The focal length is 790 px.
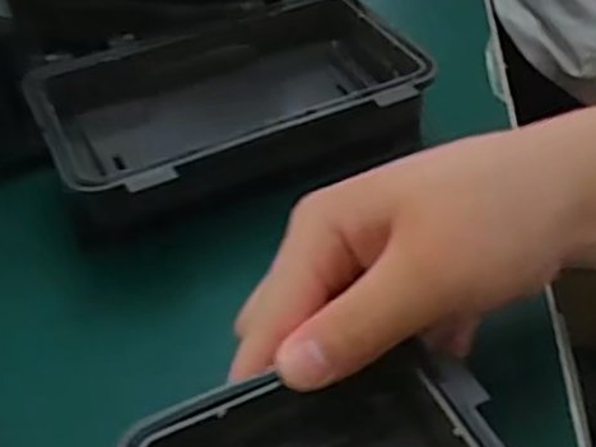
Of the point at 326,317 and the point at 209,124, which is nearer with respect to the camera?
the point at 326,317

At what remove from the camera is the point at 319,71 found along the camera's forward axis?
41.1 cm

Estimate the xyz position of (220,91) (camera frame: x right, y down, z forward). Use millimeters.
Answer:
(-39, -67, 396)

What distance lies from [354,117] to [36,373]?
0.17 metres

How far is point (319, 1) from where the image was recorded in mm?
410

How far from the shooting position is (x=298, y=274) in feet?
0.81

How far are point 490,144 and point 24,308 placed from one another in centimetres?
19.8

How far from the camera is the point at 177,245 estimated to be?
1.147ft

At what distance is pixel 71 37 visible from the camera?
0.43m

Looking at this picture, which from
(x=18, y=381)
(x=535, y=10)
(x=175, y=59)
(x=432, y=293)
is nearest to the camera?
(x=432, y=293)

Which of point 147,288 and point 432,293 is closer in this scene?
point 432,293

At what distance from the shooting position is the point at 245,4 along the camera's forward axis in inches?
15.73

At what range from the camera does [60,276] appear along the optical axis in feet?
1.09

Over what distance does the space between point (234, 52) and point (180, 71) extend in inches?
1.21

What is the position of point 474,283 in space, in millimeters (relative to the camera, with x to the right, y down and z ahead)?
(51, 17, 231)

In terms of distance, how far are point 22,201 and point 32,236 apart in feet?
0.06

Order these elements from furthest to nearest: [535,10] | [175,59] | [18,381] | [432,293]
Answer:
[535,10], [175,59], [18,381], [432,293]

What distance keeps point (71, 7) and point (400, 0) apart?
0.874 feet

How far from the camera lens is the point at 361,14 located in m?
0.41

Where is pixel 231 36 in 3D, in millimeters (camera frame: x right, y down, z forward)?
(-34, -95, 399)

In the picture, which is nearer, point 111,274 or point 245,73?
point 111,274

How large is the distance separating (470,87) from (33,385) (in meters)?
0.51

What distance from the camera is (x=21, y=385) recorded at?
0.32 m
